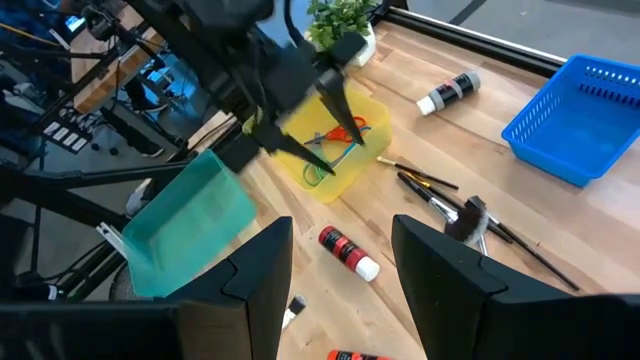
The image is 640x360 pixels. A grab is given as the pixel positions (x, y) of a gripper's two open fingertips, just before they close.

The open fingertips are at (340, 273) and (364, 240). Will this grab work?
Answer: Yes

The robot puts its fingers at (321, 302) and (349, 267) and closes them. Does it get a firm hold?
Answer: No

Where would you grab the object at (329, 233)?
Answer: [[338, 269], [361, 240]]

